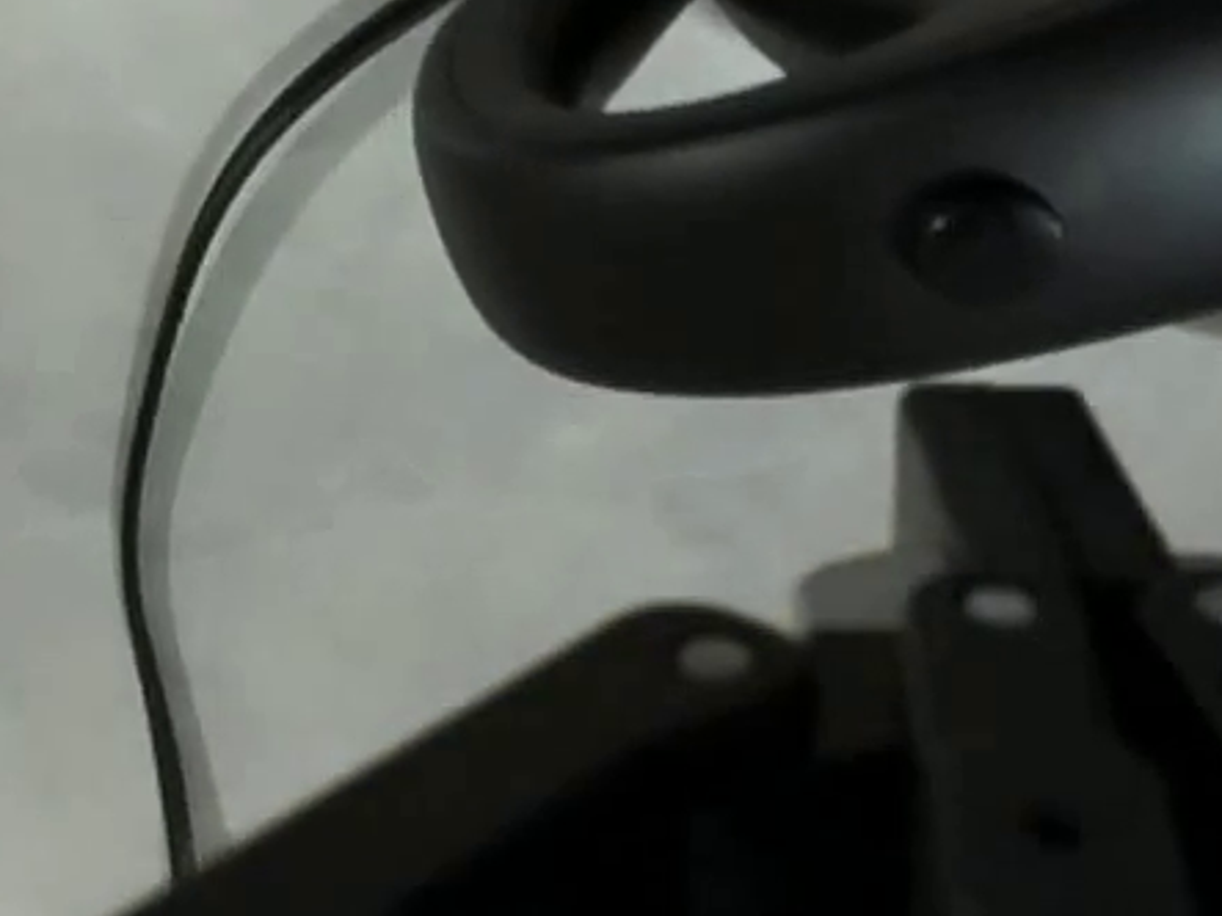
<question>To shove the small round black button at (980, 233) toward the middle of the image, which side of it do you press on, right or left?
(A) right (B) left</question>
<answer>A</answer>
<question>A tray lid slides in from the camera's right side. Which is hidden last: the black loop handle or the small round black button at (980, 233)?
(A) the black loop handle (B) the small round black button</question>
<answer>A</answer>
